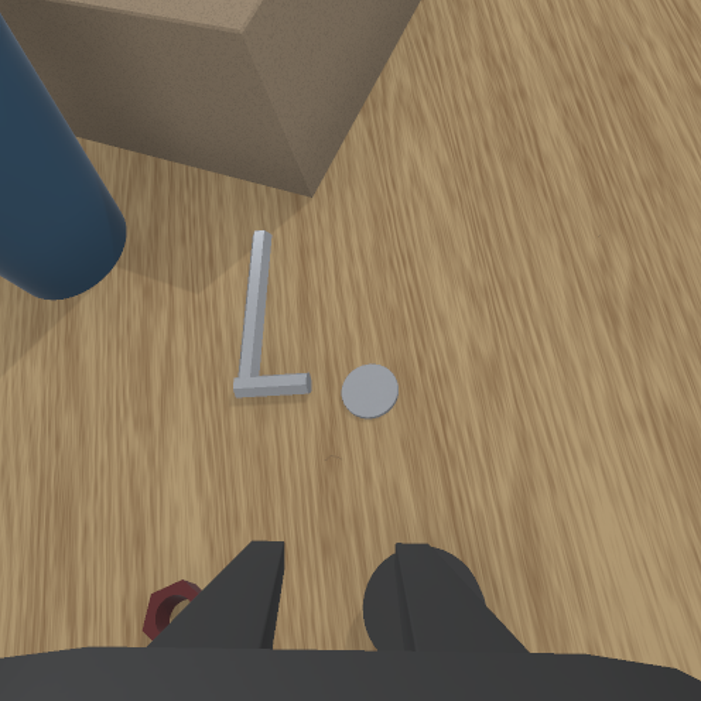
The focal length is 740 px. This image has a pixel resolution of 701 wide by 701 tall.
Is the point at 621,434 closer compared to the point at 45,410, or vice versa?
the point at 621,434

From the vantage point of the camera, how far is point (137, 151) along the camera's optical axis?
0.328 meters

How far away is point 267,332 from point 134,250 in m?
0.075

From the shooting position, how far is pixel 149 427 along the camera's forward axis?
268 mm

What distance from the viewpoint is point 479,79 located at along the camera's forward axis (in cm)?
30.4

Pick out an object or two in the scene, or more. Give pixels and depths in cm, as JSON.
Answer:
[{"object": "coin", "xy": [369, 392], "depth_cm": 25.2}, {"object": "box", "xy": [209, 57], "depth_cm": 24.2}, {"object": "cup", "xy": [21, 166], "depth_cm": 24.0}, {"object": "hex key", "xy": [255, 332], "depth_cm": 26.7}, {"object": "nut", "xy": [166, 605], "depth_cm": 23.1}]

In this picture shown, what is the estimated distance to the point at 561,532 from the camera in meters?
0.220

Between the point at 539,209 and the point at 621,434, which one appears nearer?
the point at 621,434

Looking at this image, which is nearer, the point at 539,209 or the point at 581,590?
the point at 581,590

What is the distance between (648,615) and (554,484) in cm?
4.4

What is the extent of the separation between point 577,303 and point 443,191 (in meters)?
0.069

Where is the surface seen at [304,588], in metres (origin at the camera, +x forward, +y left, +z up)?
(0.230, 0.014, -0.075)

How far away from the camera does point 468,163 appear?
0.287 metres

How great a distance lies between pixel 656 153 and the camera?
0.270 m

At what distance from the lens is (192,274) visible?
0.293 meters

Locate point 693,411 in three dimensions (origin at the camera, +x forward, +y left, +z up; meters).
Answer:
(0.227, -0.106, -0.019)

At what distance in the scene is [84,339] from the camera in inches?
11.47

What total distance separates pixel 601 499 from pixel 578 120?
0.148 metres
